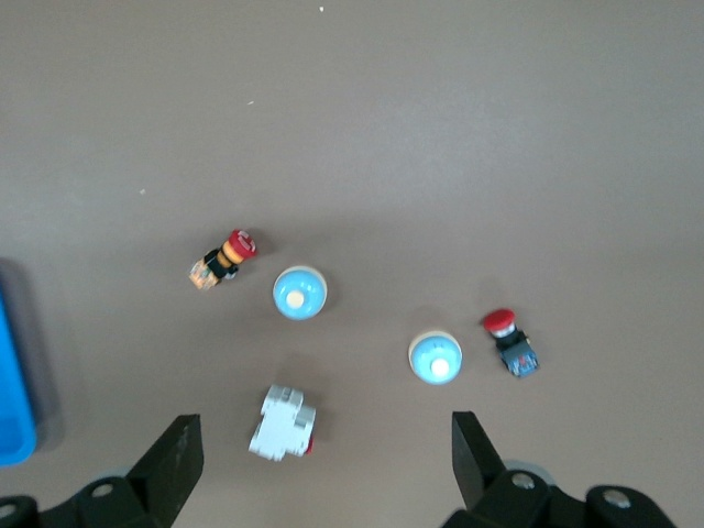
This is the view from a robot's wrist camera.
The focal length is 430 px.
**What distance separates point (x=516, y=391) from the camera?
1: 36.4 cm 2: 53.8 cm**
2

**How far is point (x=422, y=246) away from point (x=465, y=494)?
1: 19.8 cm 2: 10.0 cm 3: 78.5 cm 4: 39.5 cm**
4

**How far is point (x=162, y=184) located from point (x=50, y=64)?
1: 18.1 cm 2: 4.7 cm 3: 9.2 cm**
1

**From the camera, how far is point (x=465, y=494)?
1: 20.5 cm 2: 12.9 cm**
2

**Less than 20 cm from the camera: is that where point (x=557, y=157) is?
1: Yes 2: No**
2

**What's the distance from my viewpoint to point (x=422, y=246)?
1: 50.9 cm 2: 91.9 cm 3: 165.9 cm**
1

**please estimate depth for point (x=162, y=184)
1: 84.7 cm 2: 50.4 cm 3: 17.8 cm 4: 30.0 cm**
2

